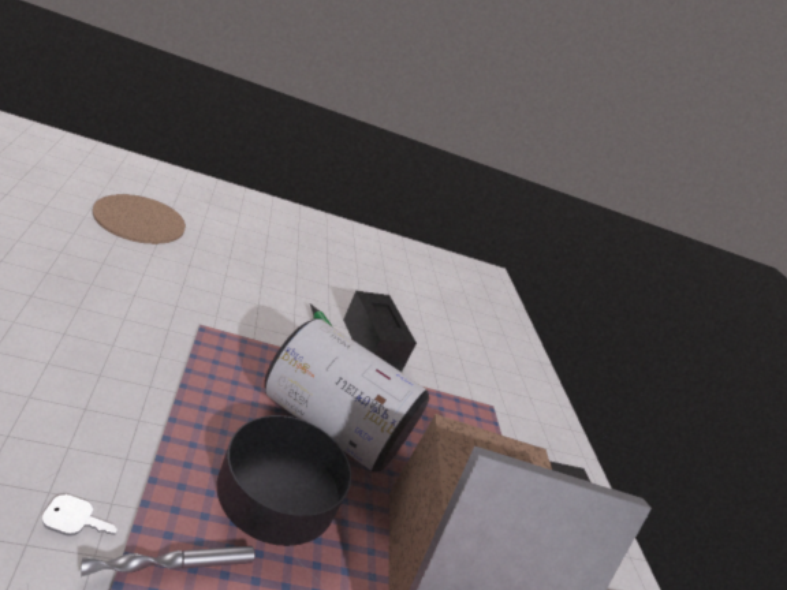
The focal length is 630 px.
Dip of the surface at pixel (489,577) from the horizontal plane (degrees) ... 72
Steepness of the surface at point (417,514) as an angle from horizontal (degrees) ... 90
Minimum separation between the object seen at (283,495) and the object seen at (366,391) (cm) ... 0.7
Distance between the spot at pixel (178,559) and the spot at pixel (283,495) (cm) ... 8.5
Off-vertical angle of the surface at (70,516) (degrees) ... 90
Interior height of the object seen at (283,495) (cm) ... 2.4
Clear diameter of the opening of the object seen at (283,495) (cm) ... 8.3
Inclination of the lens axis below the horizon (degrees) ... 28
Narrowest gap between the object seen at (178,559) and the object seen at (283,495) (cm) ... 1.1
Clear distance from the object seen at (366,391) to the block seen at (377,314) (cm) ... 5.7
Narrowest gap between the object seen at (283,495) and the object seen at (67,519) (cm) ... 6.6
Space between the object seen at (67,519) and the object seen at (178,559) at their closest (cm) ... 1.9
